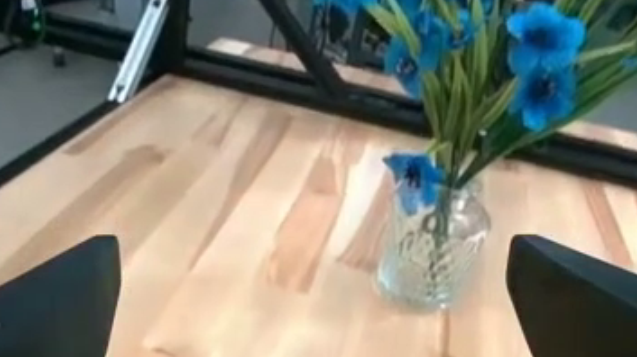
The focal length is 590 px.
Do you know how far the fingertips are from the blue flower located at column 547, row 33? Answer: 21.7 cm.
